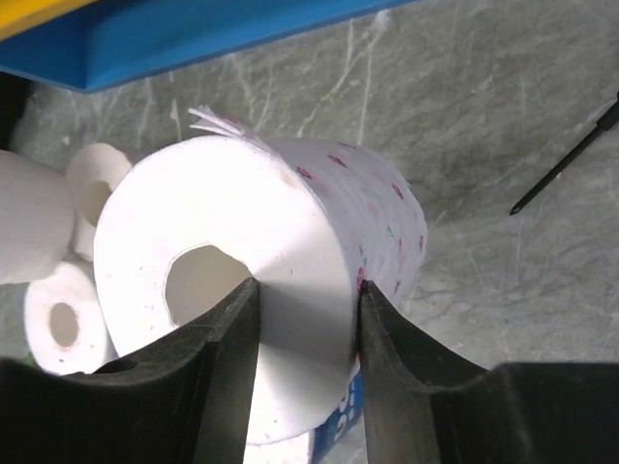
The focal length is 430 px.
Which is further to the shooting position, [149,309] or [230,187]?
[149,309]

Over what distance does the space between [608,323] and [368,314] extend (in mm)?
266

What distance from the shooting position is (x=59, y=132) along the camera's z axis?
545mm

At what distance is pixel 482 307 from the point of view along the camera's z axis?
1.066 ft

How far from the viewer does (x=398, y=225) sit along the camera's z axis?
0.190 meters

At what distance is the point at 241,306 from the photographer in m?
0.112

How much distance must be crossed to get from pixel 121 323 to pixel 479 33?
12.38 inches

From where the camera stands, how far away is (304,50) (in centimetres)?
38.7

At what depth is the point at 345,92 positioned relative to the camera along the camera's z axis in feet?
1.216

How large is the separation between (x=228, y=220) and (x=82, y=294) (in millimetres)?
277

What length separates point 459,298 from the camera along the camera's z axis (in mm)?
332

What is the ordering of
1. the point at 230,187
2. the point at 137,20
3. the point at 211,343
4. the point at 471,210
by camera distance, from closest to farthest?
the point at 211,343 → the point at 230,187 → the point at 471,210 → the point at 137,20

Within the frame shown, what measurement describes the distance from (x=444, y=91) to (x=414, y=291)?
0.531 feet

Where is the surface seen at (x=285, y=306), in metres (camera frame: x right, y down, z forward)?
(-0.007, 0.024, 0.137)

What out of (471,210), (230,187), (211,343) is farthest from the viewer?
(471,210)

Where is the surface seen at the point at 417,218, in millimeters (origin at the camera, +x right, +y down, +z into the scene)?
(56, -7, 221)

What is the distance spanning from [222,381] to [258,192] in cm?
6.2

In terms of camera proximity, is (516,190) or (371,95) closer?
(516,190)

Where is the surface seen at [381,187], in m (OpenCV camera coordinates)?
(0.032, -0.020, 0.191)

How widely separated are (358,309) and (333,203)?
0.034 m

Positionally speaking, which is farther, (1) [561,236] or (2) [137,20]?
(2) [137,20]

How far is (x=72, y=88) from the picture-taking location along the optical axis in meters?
0.494

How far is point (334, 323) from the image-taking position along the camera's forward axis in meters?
0.132
